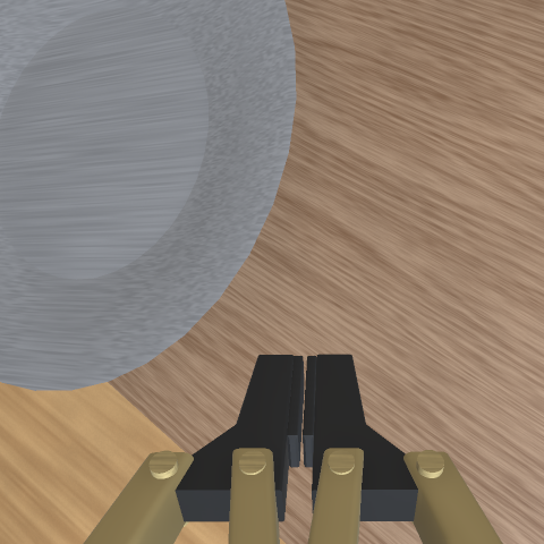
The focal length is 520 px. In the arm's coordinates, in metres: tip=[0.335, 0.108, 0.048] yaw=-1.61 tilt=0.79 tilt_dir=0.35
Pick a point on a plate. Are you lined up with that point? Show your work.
Plate: pixel (116, 175)
Where the gripper would land if lowered vertically: (400, 356)
Error right in the picture ≈ -0.141 m
Error up in the picture ≈ 0.088 m
Picture right, in the arm's axes = (cos(yaw), sin(yaw)) = (cos(-1.61), sin(-1.61)) = (-0.039, -0.999)
Picture up, in the arm's axes = (-sin(yaw), cos(yaw)) = (0.999, -0.039)
Move = error right × picture right + error up × picture up = -0.141 × (-0.039, -0.999) + 0.088 × (0.999, -0.039) = (0.093, 0.137) m
New position = tip + move = (0.335, 0.108) + (0.093, 0.137) = (0.428, 0.245) m
Length of the move = √(0.093² + 0.137²) = 0.166 m
Lined up (within 0.02 m)? 0.166 ≥ 0.02, so no
